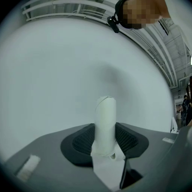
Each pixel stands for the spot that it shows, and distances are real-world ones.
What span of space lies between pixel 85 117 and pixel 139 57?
100.5 cm

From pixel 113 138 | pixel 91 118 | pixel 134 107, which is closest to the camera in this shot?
pixel 113 138

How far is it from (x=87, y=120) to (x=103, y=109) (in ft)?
0.500

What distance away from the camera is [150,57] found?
2.617ft

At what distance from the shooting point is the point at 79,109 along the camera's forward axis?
0.238m

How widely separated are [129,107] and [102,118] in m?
0.280

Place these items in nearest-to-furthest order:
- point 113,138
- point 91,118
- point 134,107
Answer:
1. point 113,138
2. point 91,118
3. point 134,107

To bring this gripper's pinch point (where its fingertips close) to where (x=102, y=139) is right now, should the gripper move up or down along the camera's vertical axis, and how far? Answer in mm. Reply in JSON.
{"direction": "down", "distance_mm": 39}

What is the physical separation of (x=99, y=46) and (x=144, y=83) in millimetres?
569

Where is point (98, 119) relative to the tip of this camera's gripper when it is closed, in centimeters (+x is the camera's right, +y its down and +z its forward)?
(-2.4, -0.2, 0.6)

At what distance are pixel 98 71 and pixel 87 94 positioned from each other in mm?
155

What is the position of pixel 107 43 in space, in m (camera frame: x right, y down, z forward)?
(0.097, -0.528, 0.436)

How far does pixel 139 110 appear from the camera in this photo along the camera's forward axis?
333mm

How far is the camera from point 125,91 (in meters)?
0.335

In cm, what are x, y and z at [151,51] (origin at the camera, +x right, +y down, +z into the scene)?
(122.9, -106.0, 70.9)

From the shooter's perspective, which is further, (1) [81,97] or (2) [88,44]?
(2) [88,44]

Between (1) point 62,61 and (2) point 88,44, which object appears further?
(2) point 88,44

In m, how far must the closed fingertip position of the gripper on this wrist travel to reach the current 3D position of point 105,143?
0.050

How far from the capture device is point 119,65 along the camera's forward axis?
384 millimetres

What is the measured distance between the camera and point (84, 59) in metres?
0.307

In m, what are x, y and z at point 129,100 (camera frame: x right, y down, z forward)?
(0.217, 0.029, 0.326)

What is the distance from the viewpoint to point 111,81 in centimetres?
32.0

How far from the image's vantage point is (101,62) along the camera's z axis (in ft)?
1.106

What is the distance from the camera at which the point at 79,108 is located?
0.239m

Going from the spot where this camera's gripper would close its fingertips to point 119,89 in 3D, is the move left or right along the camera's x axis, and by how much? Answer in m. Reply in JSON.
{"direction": "right", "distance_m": 0.112}

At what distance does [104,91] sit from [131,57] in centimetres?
57.9

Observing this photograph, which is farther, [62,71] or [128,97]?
[128,97]
